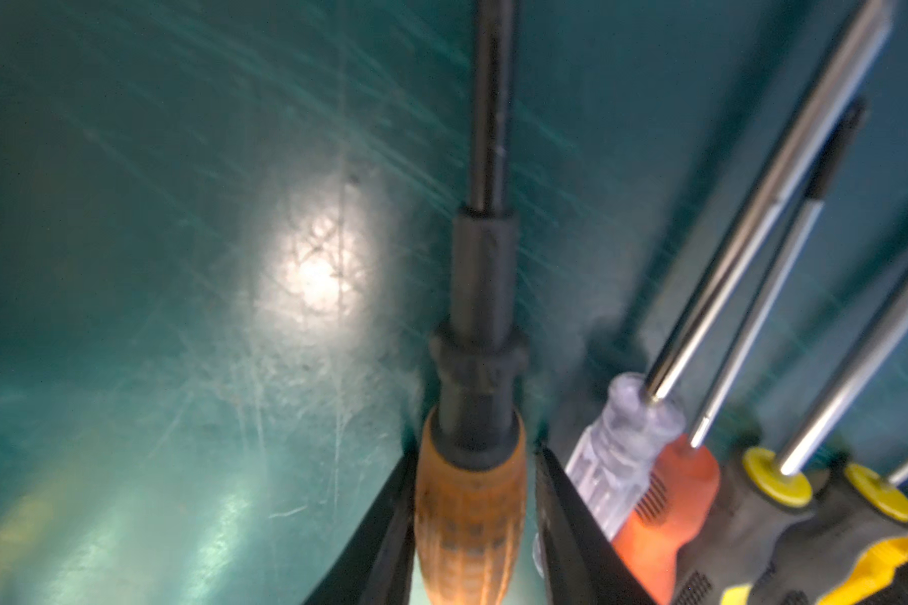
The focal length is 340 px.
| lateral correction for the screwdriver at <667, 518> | right |
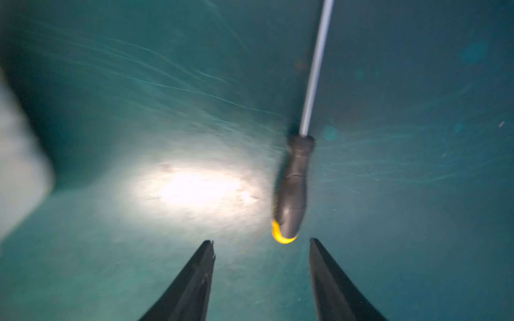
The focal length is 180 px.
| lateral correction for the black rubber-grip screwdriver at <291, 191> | right |
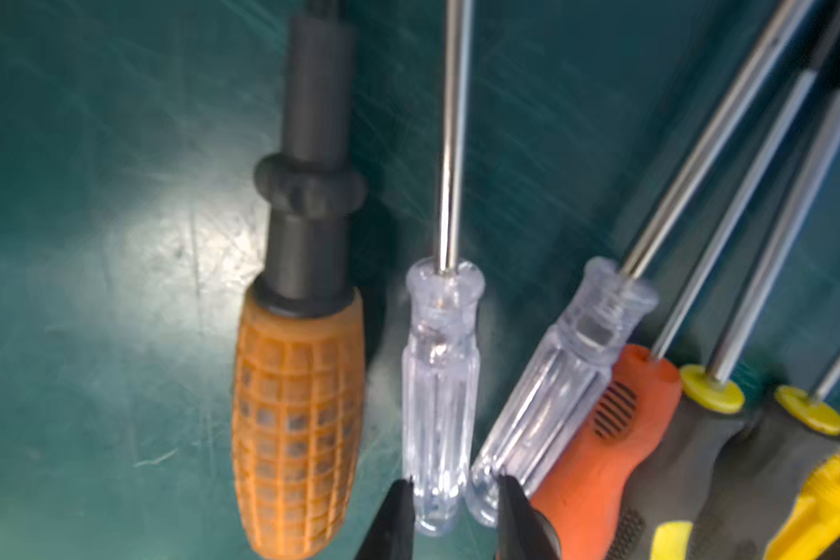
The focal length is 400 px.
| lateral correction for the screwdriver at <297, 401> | left |
